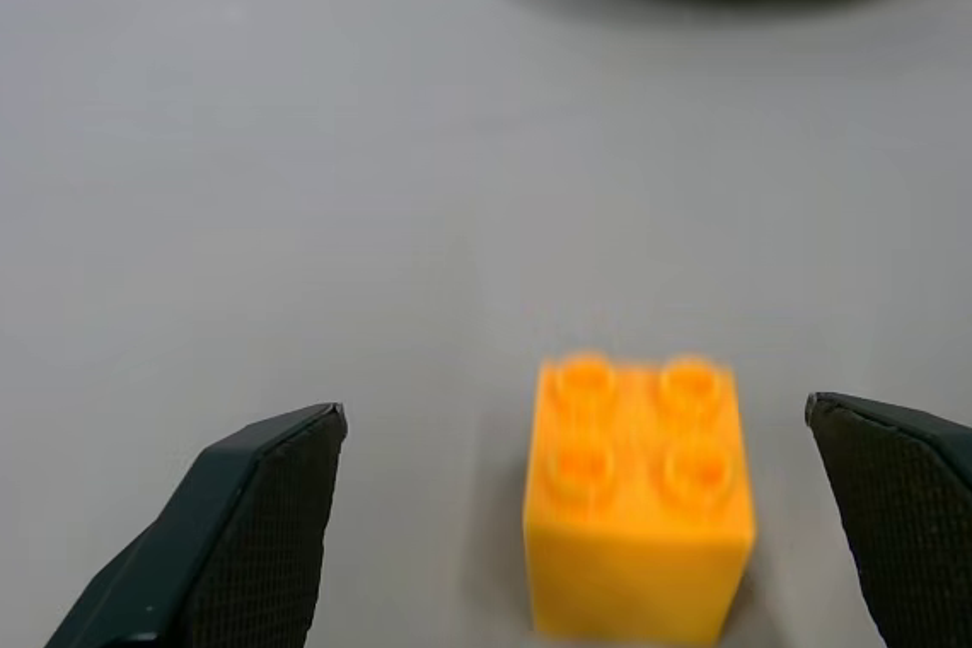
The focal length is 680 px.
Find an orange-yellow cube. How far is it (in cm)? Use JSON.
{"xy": [638, 517], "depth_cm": 9.9}
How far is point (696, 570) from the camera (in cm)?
10.3
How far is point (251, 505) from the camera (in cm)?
6.7
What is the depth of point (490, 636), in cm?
11.8
